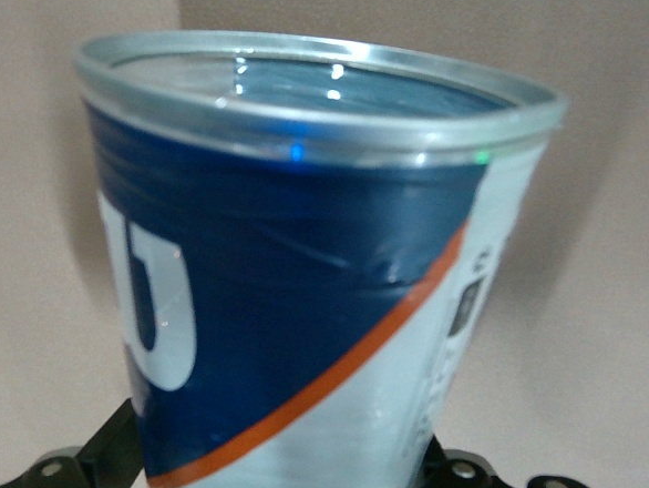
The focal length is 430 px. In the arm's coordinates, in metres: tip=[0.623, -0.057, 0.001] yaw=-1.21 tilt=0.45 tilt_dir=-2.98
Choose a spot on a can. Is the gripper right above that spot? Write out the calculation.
Can: at (306, 325)
Where the gripper would land: (274, 407)
Error right in the picture ~ 0.016 m
Error up in the picture ~ 0.071 m
Picture right, in the arm's axes = (cos(yaw), sin(yaw)) = (cos(-1.21), sin(-1.21)) = (0.353, -0.936)
Picture up, in the arm's axes = (-sin(yaw), cos(yaw)) = (0.936, 0.353)
Move = error right * picture right + error up * picture up = 0.016 * (0.353, -0.936) + 0.071 * (0.936, 0.353) = (0.072, 0.010) m
New position = tip + move = (0.623, -0.057) + (0.072, 0.010) = (0.695, -0.047) m
Length of the move = sqrt(0.072**2 + 0.010**2) = 0.073 m
Lined up (within 0.02 m)? 0.073 >= 0.02, so no
